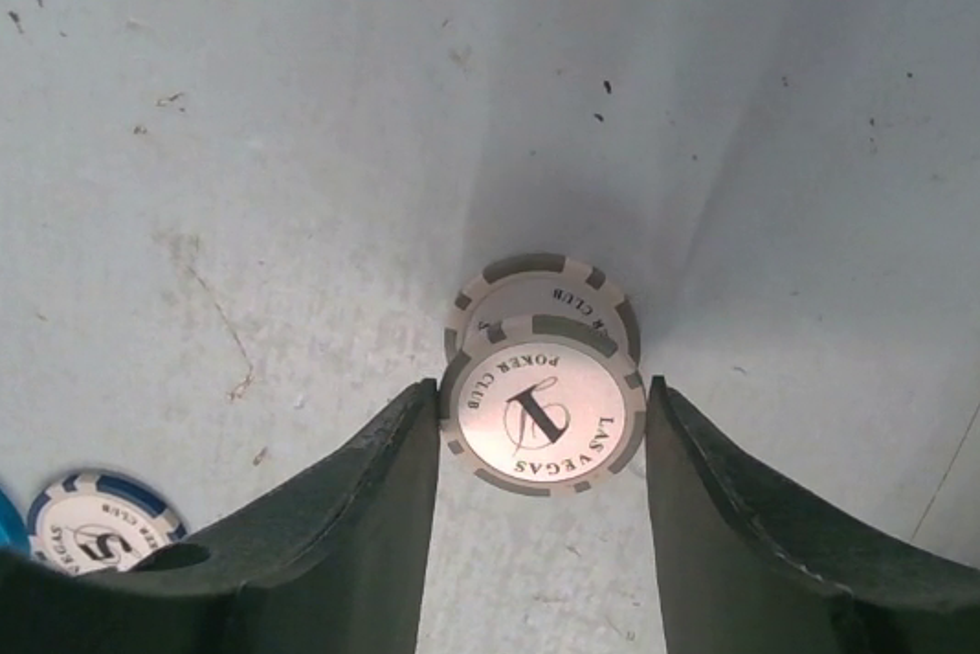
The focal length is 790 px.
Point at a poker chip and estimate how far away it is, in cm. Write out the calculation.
Pixel: (540, 384)
Edges: (543, 316), (543, 495)
Apparent size = 495 - 316 = 179 px
Physical size ≈ 3.3 cm
Depth = focal length * physical size / apparent size = 790 * 3.3 / 179 = 14.6 cm
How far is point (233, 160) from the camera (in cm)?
15.1
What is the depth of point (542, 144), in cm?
14.6
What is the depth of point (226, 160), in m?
0.151
